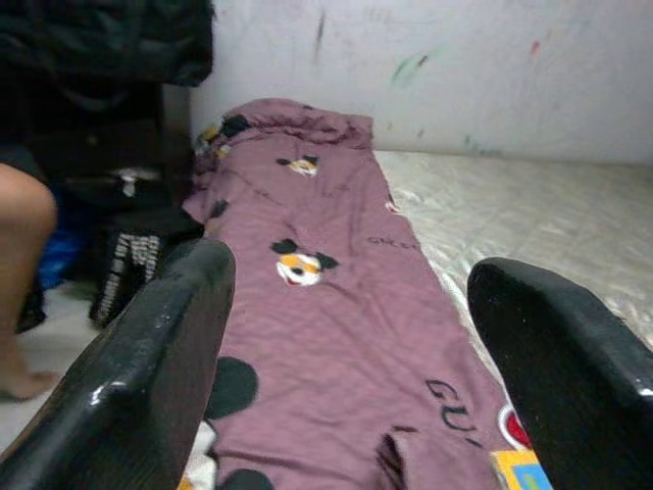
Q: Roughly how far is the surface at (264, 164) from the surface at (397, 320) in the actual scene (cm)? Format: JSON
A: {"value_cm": 63.1}
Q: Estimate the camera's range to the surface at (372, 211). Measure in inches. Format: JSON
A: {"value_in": 38.0}
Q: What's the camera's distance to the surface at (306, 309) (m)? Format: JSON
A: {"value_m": 0.667}
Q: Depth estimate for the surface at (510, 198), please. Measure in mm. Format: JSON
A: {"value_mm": 1204}
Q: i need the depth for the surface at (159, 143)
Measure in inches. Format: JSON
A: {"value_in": 38.8}
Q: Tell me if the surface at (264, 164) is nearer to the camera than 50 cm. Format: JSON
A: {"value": false}
